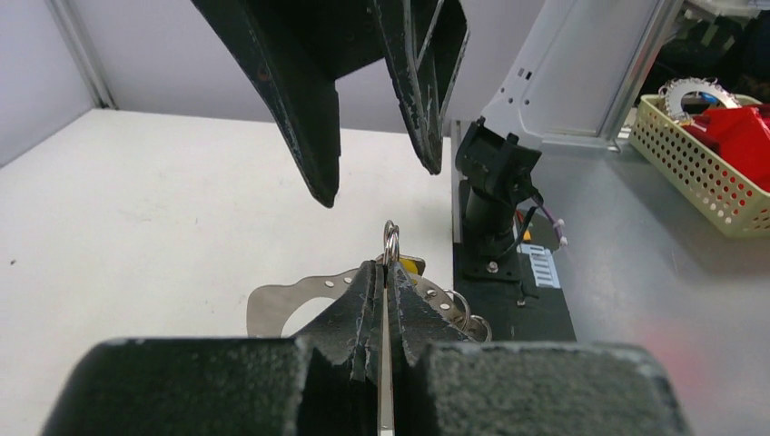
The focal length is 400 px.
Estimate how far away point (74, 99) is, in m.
0.760
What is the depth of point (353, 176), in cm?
62.0
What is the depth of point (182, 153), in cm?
65.5
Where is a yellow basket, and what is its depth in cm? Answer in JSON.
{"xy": [728, 199], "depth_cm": 54.2}
